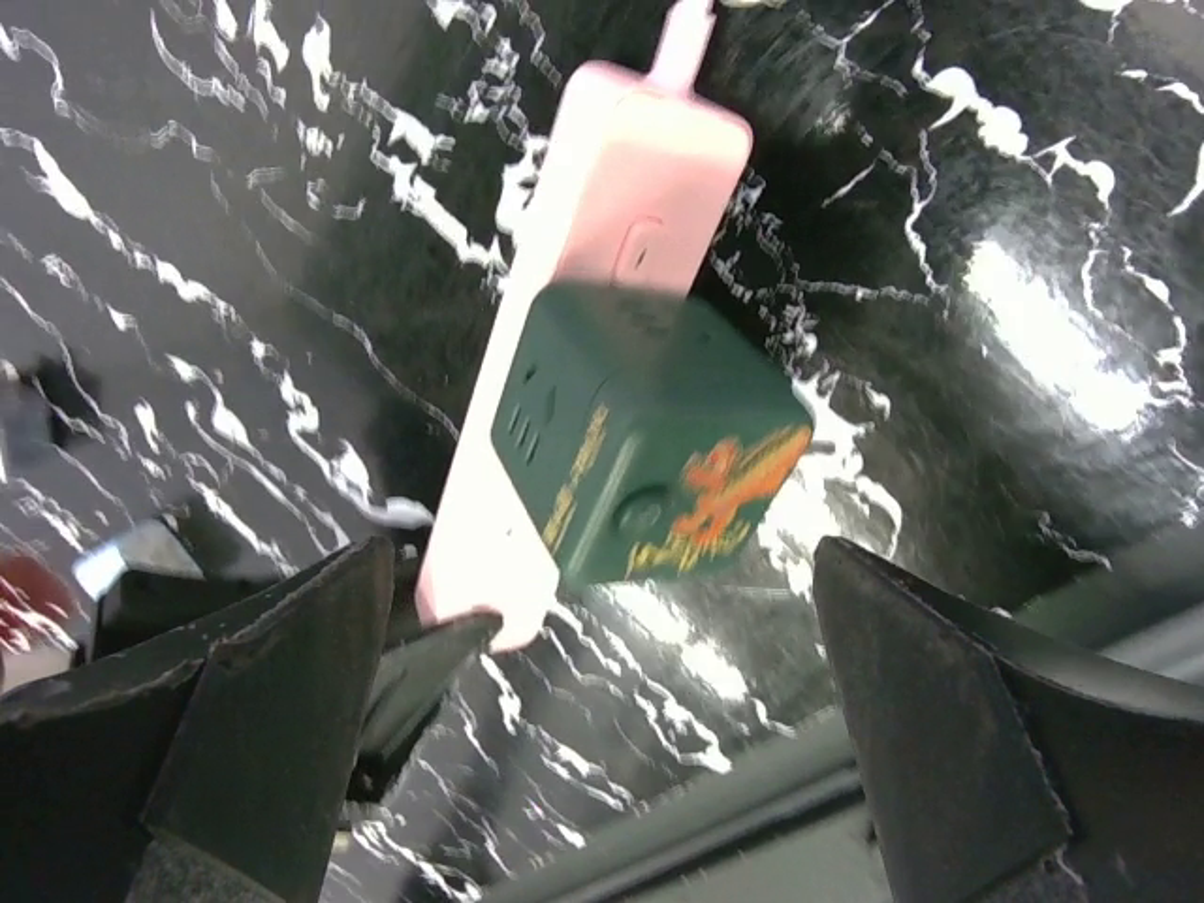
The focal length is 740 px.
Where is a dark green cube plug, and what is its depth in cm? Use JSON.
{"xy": [649, 443], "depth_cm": 14.9}
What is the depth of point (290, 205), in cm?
25.8
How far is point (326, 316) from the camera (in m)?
0.274
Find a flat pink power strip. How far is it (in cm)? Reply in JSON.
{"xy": [602, 207], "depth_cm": 17.2}
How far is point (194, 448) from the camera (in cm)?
32.9
